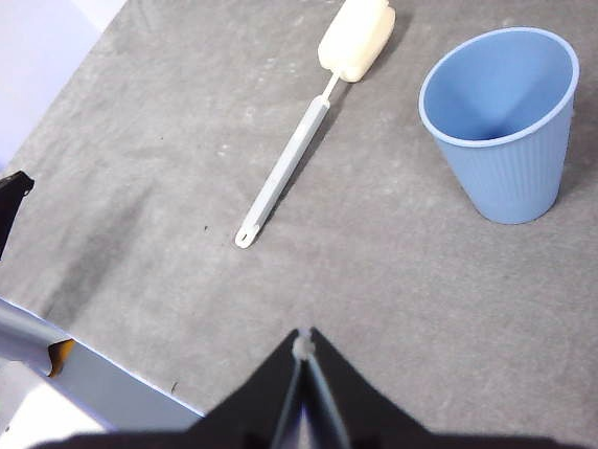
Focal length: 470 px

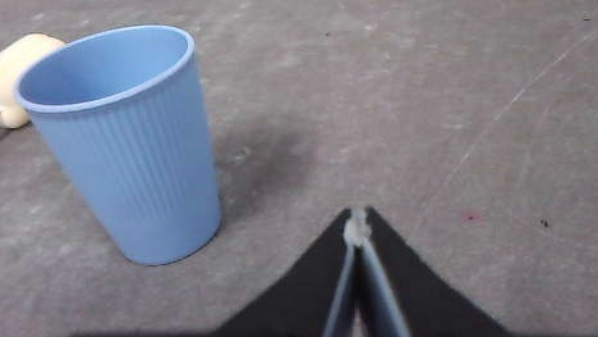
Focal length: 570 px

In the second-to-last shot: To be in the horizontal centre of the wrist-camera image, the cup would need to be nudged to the left.
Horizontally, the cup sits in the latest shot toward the left.
